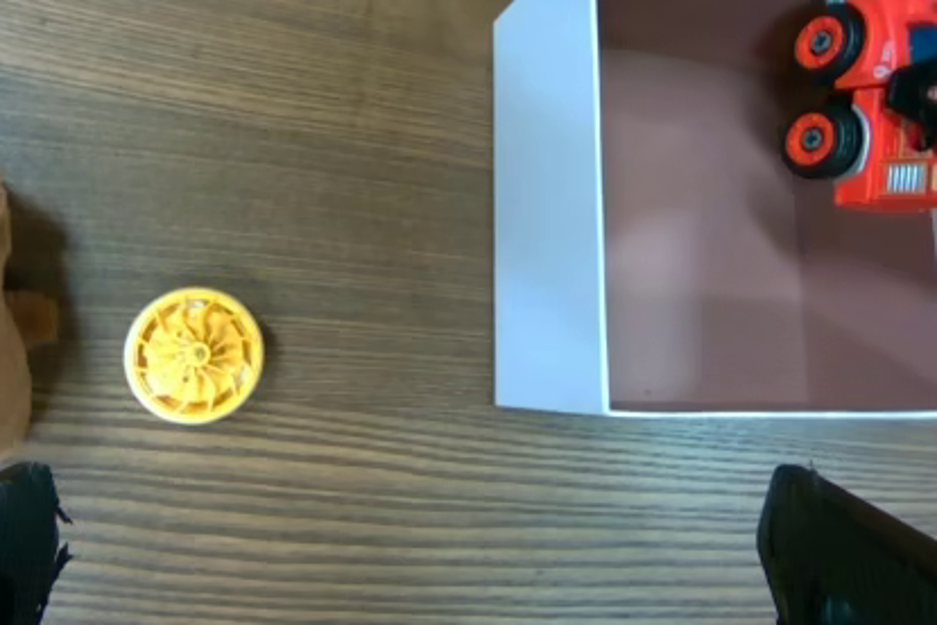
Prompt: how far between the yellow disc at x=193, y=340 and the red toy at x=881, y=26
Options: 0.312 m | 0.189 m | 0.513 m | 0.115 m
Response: 0.312 m

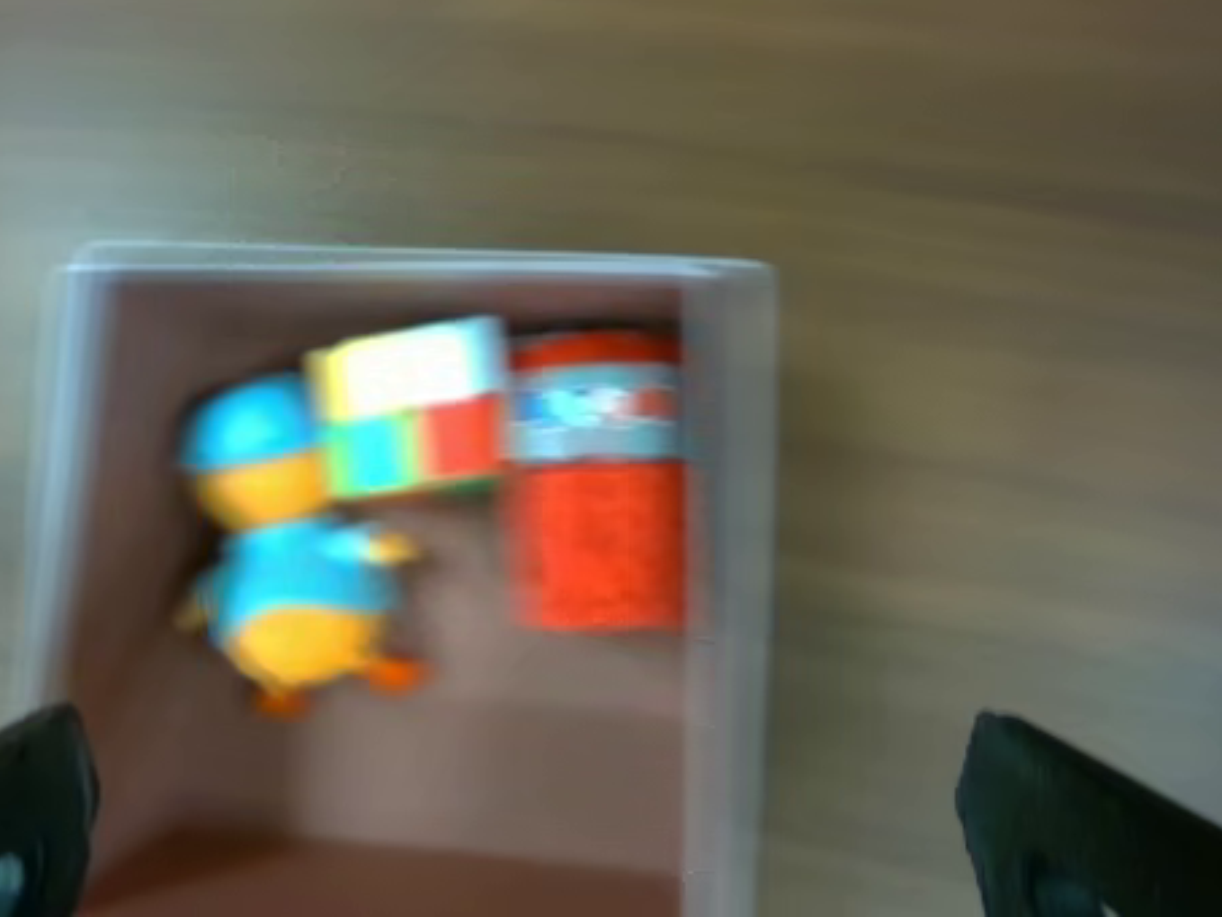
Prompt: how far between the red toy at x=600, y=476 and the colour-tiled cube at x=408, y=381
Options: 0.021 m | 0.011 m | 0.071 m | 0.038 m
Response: 0.071 m

